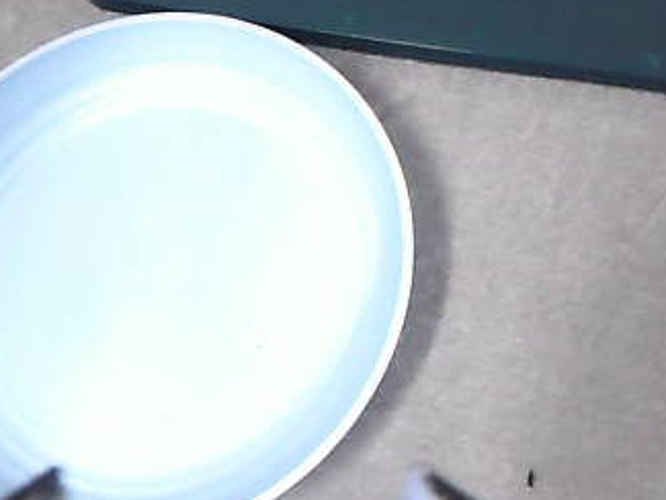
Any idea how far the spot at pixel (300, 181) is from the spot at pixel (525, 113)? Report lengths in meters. around 0.082 m
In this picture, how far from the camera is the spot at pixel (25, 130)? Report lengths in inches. around 14.5 in
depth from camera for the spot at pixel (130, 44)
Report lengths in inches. around 14.2 in
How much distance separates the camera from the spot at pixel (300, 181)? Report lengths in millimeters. around 343 mm
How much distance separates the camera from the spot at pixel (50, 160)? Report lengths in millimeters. around 363 mm
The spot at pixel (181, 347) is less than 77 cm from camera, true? yes
